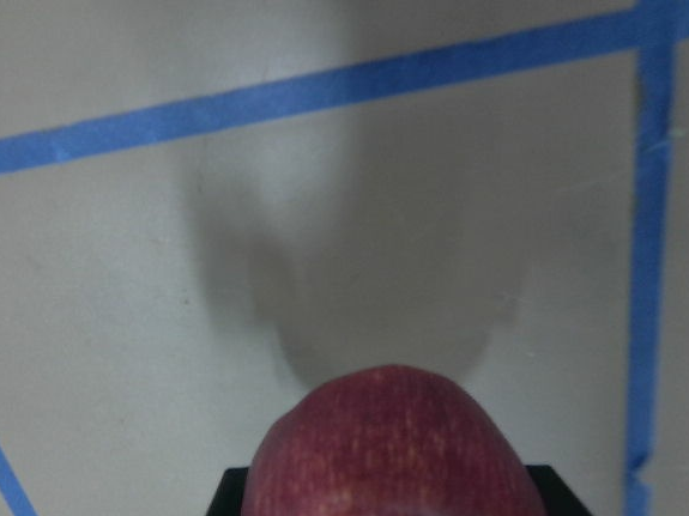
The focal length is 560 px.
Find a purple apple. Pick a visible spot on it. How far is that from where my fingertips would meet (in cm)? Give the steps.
Where the fingertips would meet: at (386, 488), depth: about 16.0 cm
Purple apple: at (386, 475), depth: about 11.2 cm
Ahead = object depth - fingertip depth = 11.2 - 16.0 = -4.8 cm
Right of the fingertips: about -0.4 cm
Down from the fingertips: about -2.0 cm
Straight-line distance = sqrt(ahead^2 + right^2 + down^2) = sqrt((-4.8)^2 + (-0.4)^2 + (-2.0)^2) = 5.2 cm
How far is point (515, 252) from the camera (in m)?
0.17
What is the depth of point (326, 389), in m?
0.14
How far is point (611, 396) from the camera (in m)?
0.19
